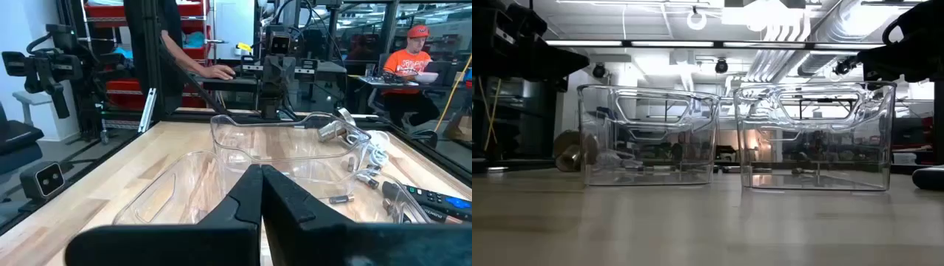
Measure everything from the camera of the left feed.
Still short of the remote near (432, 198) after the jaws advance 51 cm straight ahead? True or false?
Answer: false
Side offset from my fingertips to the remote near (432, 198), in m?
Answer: My estimate is 0.291 m right.
